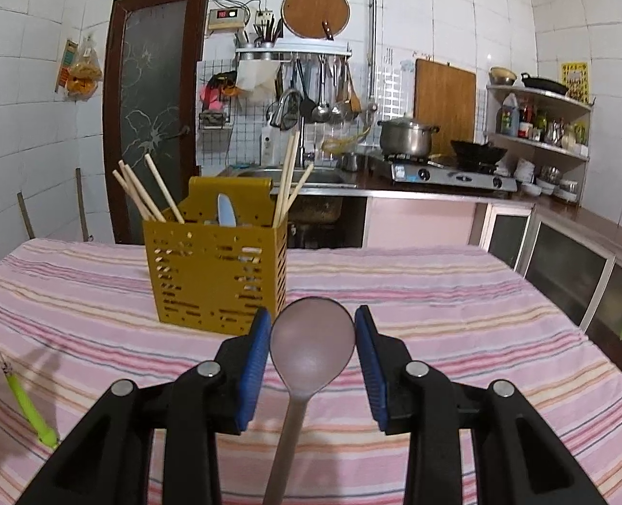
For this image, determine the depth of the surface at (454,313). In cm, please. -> about 36.3 centimetres
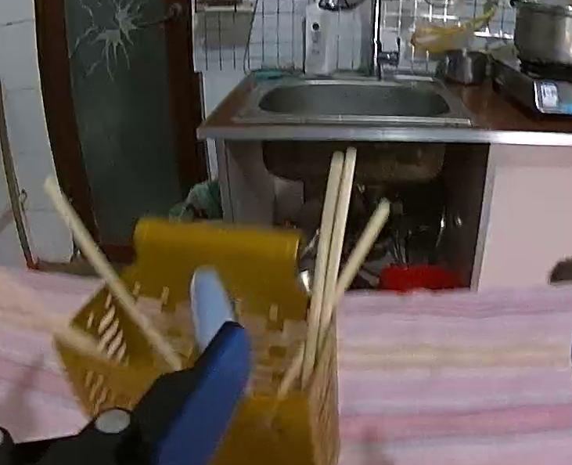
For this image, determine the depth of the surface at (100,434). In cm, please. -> about 8.1 centimetres
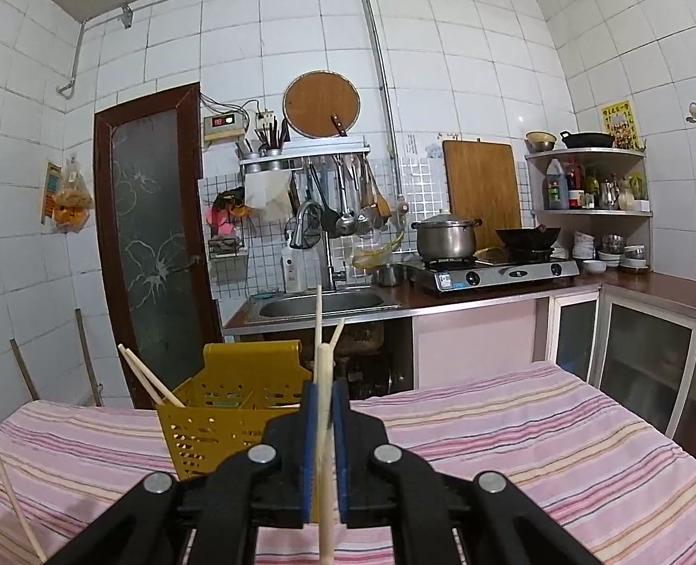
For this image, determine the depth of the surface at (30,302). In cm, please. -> about 108.5 centimetres
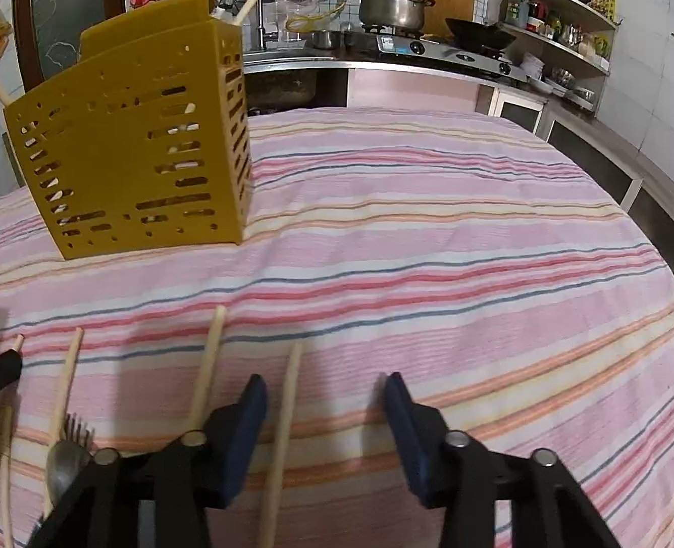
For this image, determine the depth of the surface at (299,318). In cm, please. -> about 14.5 centimetres
